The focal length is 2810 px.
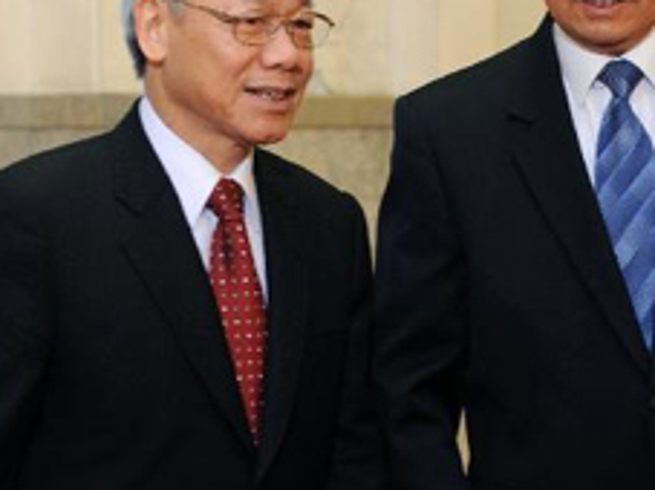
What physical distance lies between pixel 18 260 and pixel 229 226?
23cm

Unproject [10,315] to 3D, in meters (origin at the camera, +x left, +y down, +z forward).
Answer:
(0.31, 0.07, 2.77)

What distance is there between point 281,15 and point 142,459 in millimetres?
470

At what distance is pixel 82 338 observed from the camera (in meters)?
2.79

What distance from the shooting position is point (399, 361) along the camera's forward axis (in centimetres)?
294

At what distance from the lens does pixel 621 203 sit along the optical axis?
2943 millimetres

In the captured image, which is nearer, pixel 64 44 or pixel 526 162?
pixel 526 162

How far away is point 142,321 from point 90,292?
0.06 metres

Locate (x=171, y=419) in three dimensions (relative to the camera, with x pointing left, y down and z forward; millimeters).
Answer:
(153, 172, 2780)

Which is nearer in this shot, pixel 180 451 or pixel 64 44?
pixel 180 451

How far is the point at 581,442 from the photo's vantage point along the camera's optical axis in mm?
2895

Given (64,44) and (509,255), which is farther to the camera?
(64,44)

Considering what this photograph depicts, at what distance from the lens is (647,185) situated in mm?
2944

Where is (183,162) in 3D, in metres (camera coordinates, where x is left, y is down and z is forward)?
(0.15, -0.08, 2.89)

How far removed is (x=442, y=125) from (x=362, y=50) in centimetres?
430

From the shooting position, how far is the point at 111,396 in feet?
9.13

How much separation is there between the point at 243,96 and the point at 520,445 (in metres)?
0.47

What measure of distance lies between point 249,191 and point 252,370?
19 cm

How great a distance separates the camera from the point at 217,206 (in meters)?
2.88

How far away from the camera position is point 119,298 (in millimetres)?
2805

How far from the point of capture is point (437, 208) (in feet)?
9.77
